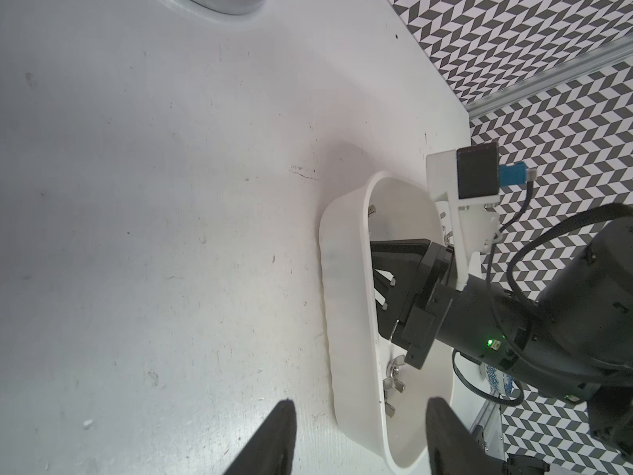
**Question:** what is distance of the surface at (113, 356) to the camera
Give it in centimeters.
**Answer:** 14.3 cm

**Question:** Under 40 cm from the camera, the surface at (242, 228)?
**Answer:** yes

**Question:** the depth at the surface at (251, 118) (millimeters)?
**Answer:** 214 mm

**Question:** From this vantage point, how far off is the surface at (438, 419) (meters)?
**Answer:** 0.075 m

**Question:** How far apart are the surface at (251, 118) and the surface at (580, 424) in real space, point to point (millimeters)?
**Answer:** 857 mm

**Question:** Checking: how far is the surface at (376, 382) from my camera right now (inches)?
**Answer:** 7.4 in

